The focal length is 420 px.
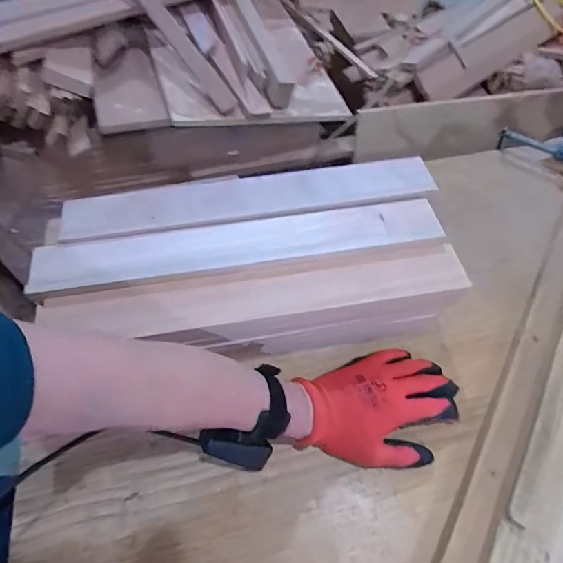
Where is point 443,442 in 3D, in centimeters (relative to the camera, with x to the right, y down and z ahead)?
(17.5, 17.4, 45.2)

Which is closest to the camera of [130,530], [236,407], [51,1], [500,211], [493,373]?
[236,407]

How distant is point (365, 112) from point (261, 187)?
24.87 inches

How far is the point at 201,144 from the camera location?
983 mm

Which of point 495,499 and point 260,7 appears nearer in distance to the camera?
point 495,499

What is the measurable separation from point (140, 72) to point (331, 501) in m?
0.930

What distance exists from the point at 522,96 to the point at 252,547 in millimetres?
1140

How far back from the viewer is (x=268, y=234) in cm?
46.9

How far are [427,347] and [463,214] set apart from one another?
0.247m

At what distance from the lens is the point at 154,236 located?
46.5 centimetres

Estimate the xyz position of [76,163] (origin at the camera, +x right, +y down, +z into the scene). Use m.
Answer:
(-0.473, -0.273, 0.969)

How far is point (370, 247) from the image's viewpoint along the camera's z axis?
0.468 metres

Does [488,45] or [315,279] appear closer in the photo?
[315,279]

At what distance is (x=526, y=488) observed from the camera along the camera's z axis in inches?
15.25

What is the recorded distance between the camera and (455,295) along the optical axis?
0.455 metres

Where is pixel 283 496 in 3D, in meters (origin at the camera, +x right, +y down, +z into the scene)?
(0.002, 0.217, 0.423)

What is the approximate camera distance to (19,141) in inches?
35.23

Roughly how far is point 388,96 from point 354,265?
0.839 m

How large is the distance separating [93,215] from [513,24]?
134.9 cm

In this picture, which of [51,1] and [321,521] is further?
[51,1]

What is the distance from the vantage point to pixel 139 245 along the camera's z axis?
45.9 centimetres

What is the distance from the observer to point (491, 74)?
47.23 inches

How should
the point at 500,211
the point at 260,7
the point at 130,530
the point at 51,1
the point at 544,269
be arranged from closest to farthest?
1. the point at 130,530
2. the point at 544,269
3. the point at 500,211
4. the point at 51,1
5. the point at 260,7
